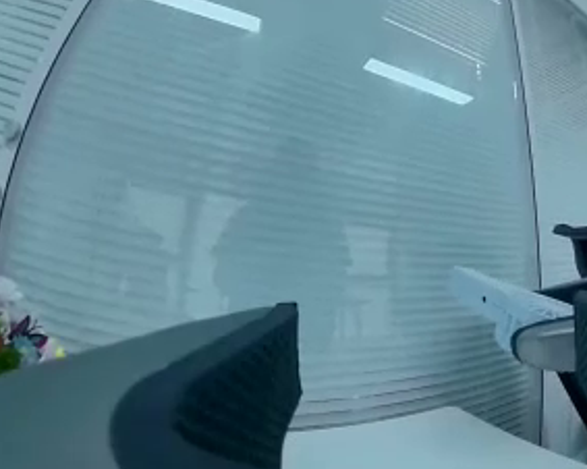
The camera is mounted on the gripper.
<question>The point at (222, 3) is how far from the camera?</question>
<answer>54.3 centimetres</answer>
<question>Estimate depth: the point at (438, 212).</question>
<answer>61.1 centimetres</answer>
<question>What distance separates the point at (413, 279) from the camera?</question>
<answer>59.7 centimetres</answer>
<question>Give me the depth of the point at (206, 48).</question>
<answer>53.8 centimetres</answer>
